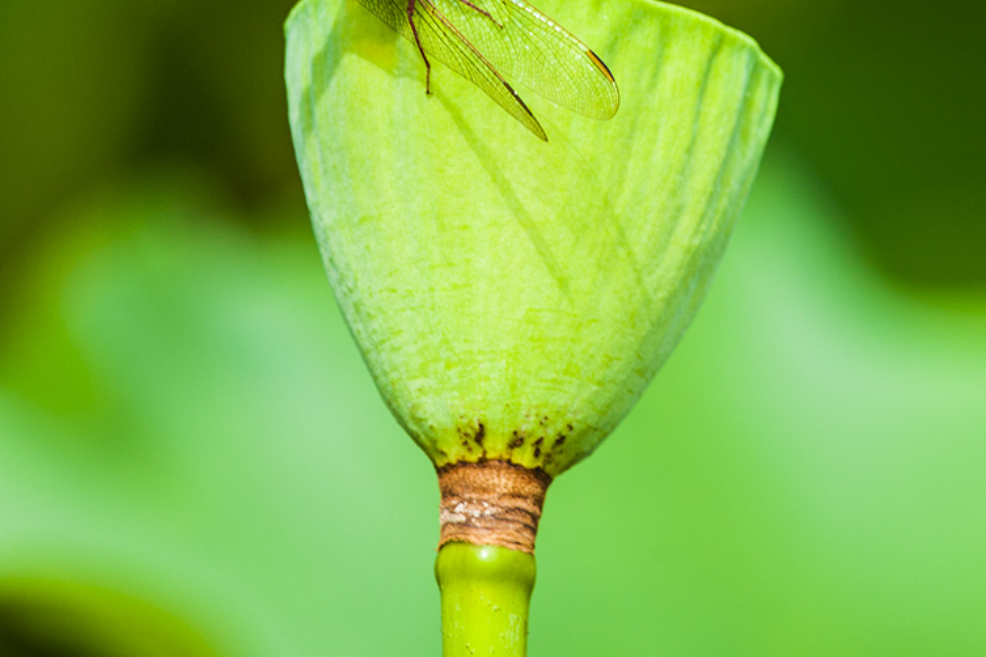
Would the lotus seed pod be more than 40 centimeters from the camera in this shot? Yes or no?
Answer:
No.
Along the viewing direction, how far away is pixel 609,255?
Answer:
18 centimeters.
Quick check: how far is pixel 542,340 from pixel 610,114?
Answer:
2 centimeters.
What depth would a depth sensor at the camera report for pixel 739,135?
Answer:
18 centimeters.
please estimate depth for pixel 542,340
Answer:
17 centimeters.
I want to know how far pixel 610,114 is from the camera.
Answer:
18 centimeters.
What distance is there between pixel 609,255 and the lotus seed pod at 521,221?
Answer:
1 centimeter.
